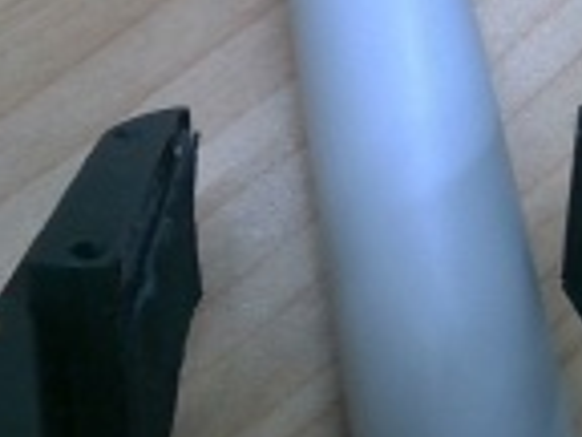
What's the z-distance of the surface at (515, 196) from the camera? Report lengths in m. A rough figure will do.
0.09
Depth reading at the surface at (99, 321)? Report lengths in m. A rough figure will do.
0.07
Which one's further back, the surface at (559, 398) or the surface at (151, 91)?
surface at (151, 91)
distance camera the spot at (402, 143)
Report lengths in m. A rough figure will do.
0.09
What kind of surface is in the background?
It is a light surface with a wood grain pattern.
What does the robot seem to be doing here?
It seems to be lining up to grasp a smooth, pale, rounded object between its fingers.
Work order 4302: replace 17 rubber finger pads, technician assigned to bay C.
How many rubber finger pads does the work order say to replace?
17 finger pads
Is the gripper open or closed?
The gripper is open, with its two fingers apart.
